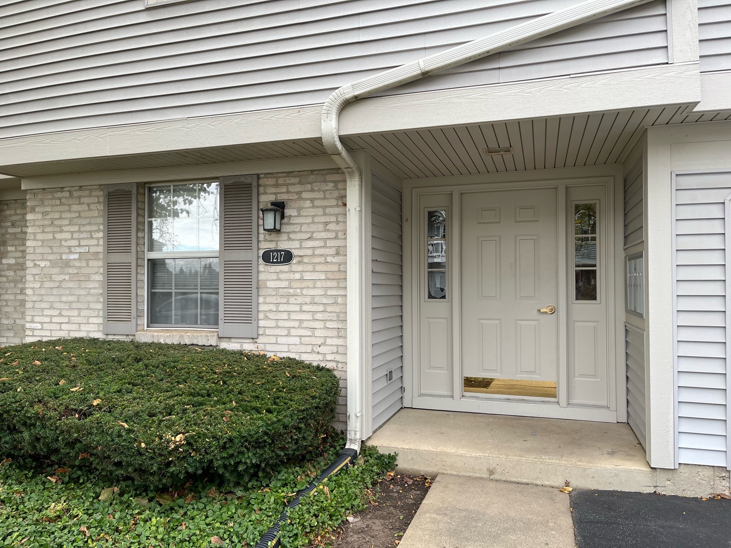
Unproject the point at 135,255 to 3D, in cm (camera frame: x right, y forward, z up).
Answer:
(-224, 496, 18)

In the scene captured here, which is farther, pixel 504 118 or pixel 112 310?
pixel 112 310

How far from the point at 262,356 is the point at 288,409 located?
1.04 metres

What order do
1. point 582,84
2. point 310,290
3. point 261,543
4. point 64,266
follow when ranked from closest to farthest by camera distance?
point 261,543, point 582,84, point 310,290, point 64,266

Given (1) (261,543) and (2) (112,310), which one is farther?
(2) (112,310)

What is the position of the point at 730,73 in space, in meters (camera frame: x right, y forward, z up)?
(2.24, 3.13, 1.23)

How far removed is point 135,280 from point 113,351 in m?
0.88

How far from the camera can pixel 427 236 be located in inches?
203

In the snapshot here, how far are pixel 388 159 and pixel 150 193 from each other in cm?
246

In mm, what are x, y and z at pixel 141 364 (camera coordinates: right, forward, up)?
(-1756, 3992, -706)

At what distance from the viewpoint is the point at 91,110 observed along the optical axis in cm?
449

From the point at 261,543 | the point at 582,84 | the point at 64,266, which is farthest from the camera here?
the point at 64,266

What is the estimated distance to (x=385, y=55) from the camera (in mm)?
3641

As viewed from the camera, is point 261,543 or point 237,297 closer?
point 261,543

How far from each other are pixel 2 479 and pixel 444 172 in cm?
429

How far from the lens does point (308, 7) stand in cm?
384

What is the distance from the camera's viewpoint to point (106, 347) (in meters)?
4.50

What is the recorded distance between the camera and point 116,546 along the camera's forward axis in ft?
9.13

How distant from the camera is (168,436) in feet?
9.60

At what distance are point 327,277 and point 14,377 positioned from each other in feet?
8.03

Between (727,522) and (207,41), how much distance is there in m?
4.92

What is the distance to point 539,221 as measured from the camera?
4.82 m

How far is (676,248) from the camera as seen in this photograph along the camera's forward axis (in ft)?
11.2
